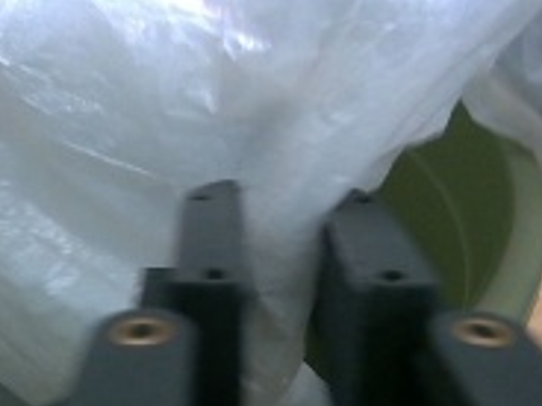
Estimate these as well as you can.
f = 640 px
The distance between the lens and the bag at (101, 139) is 138 millimeters.
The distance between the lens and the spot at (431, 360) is 74 millimeters.
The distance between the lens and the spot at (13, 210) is 145 millimeters.
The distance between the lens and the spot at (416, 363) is 80 millimeters.
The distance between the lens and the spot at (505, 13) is 127 millimeters.
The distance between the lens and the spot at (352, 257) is 87 millimeters.
